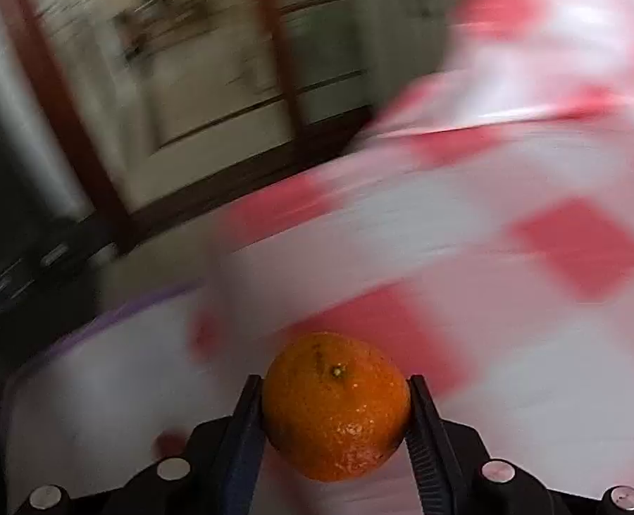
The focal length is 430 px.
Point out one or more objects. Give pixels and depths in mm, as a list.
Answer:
- orange mandarin [336, 405]: 96 mm

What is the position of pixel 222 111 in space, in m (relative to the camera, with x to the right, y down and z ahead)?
(-0.503, -0.779, 2.181)

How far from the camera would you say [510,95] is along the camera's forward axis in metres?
0.234

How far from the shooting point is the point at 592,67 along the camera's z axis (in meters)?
0.228

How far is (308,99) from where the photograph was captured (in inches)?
61.32

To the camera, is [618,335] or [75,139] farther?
[75,139]

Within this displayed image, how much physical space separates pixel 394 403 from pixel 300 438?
0.080 ft

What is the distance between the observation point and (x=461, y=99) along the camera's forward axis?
242mm

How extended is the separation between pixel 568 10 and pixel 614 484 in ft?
0.907

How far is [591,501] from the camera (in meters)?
0.065

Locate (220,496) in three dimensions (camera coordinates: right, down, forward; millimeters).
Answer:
(-19, 44, 71)

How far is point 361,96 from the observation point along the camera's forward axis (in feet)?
5.274

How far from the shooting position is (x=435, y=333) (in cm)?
15.7

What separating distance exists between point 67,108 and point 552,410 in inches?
57.01

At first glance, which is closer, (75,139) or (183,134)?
(75,139)

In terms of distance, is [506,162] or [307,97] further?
[307,97]

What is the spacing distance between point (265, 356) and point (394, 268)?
6.7 centimetres

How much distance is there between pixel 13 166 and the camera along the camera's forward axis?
1.076 metres
